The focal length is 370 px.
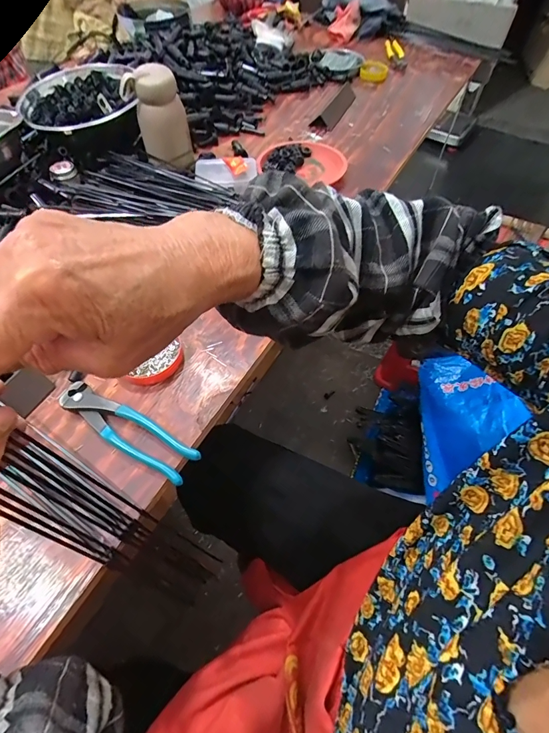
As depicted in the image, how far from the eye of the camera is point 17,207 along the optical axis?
57.4cm

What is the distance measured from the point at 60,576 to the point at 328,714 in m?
0.25

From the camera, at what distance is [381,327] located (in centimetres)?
27.8

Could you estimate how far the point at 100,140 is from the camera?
643 millimetres

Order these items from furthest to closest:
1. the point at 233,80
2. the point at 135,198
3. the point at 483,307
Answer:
the point at 233,80 > the point at 135,198 > the point at 483,307

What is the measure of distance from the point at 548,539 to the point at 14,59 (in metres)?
2.15

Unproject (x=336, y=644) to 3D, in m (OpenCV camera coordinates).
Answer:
(0.058, 0.259, 0.347)

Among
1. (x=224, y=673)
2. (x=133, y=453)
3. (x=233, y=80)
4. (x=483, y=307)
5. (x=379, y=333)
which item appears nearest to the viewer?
(x=483, y=307)

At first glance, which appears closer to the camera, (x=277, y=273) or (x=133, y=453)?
(x=277, y=273)

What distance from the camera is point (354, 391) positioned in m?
1.33

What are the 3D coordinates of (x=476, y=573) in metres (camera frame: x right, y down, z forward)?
(0.113, 0.116, 0.208)

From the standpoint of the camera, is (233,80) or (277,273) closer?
(277,273)

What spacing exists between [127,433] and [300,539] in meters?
0.27

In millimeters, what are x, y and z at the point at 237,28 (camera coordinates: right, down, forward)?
(-100, -918, 1013)

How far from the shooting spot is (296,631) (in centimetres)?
43.7

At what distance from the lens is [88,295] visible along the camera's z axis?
149mm

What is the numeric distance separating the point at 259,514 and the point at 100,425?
9.87 inches

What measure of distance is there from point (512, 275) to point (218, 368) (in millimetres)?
303

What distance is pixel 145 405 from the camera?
41.0 cm

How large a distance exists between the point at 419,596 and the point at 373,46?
4.276ft

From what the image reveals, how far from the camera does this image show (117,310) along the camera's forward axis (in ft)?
0.51

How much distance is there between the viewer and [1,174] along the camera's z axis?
60.3 centimetres

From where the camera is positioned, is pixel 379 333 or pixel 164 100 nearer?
pixel 379 333
